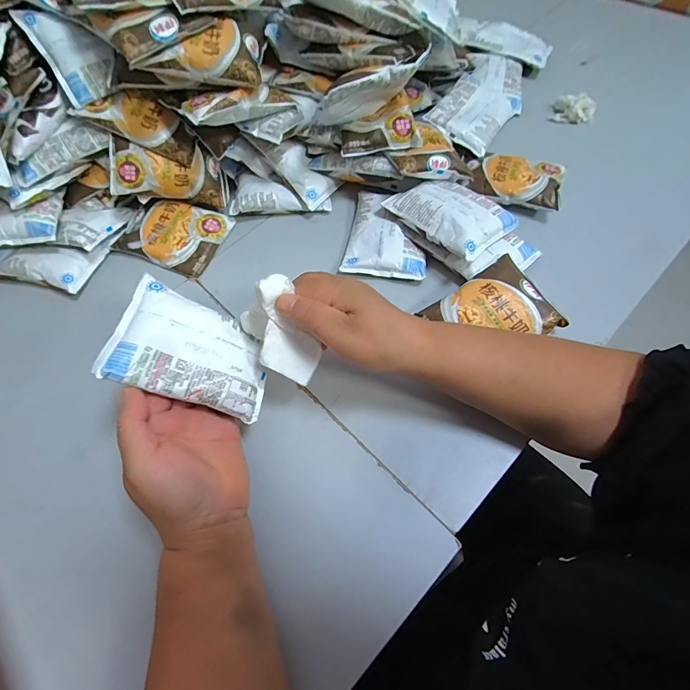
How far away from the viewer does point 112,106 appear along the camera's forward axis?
0.411 meters

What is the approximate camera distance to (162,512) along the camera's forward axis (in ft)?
0.814

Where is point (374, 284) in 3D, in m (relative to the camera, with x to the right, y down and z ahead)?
(0.034, -0.071, 0.432)

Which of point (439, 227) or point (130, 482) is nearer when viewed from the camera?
point (130, 482)

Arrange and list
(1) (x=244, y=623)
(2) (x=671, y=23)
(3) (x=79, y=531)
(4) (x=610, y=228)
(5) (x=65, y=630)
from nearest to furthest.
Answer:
(1) (x=244, y=623) → (5) (x=65, y=630) → (3) (x=79, y=531) → (2) (x=671, y=23) → (4) (x=610, y=228)

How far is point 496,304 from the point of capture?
37.4 cm

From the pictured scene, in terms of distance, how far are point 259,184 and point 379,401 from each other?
12.57 inches

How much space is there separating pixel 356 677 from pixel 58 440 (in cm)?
36.4

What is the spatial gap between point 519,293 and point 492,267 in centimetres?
4.0

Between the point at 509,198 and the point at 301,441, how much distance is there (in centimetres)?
37.6

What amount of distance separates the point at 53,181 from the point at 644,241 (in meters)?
1.296

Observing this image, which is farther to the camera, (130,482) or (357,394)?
(357,394)

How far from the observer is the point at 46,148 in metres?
0.417

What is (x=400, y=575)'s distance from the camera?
303mm

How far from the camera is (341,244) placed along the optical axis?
46.3 centimetres

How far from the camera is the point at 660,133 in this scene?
0.658 m

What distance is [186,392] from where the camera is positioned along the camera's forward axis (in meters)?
0.291

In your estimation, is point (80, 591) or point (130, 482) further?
point (80, 591)

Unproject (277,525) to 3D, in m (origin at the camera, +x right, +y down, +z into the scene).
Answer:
(-0.058, 0.153, 0.313)

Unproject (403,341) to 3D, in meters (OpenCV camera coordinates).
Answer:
(0.044, -0.002, 0.278)

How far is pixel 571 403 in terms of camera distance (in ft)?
0.948

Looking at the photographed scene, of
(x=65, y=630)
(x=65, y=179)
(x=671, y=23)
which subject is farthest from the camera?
(x=671, y=23)

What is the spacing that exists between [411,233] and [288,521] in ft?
1.076
